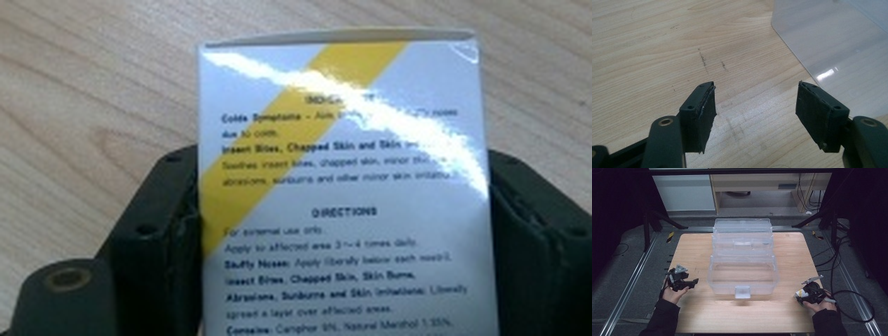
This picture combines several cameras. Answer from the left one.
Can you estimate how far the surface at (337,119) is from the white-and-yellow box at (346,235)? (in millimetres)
Approximately 18 millimetres

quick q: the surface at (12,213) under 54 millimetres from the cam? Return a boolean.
False

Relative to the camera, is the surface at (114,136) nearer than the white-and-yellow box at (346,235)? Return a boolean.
False

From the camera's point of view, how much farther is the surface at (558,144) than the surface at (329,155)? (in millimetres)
Approximately 45 millimetres

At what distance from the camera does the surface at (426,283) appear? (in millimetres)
Approximately 81 millimetres

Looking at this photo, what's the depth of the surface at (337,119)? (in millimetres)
Approximately 83 millimetres

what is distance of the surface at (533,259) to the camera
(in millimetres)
Approximately 74 millimetres

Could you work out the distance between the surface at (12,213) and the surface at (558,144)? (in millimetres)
Approximately 132 millimetres

